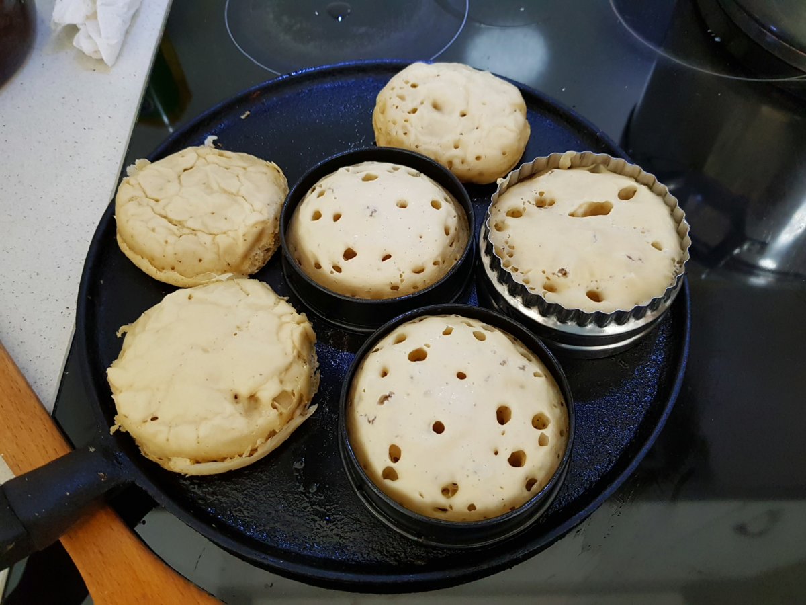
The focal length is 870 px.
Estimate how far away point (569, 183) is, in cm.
40.6
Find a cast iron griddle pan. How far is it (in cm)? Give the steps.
Pixel: (309, 468)
Edge pixels: (105, 212), (594, 507)
Apparent size = √((594 − 105)² + (507 − 212)²) = 571 px
Actual size ≈ 25.1 cm
Depth = focal length × actual size ÷ apparent size = 870 × 25.1 ÷ 571 = 38.2 cm
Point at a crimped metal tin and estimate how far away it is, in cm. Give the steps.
Pixel: (561, 317)
Edge pixels: (572, 150), (580, 355)
Apparent size = √((580 − 572)² + (355 − 150)²) = 205 px
Actual size ≈ 9.0 cm
Depth = focal length × actual size ÷ apparent size = 870 × 9.0 ÷ 205 = 38.2 cm
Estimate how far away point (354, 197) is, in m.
0.392
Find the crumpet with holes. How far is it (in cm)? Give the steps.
Pixel: (456, 419)
Edge pixels: (354, 378), (559, 461)
Apparent size = √((559 − 354)² + (461 − 378)²) = 221 px
Actual size ≈ 8.8 cm
Depth = focal length × actual size ÷ apparent size = 870 × 8.8 ÷ 221 = 34.6 cm
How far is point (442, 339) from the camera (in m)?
0.358
